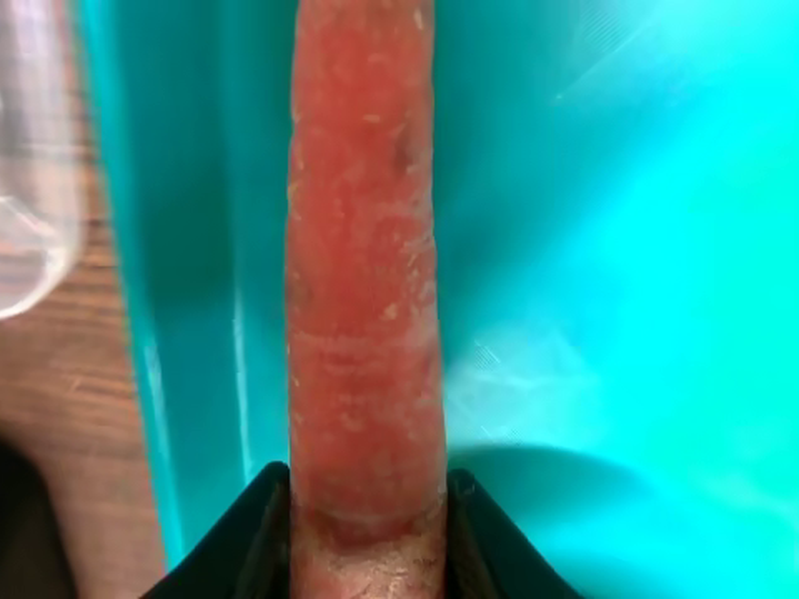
### tool tip to the carrot, distance please
about 4cm

### Looking down from my wrist, is the smooth teal tray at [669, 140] off to my left? Answer yes or no.
no

### How far ahead of the fingertips, in the direction they point, is the smooth teal tray?
about 2cm

### which way in the cam pic up or down so the jaws face the smooth teal tray
up

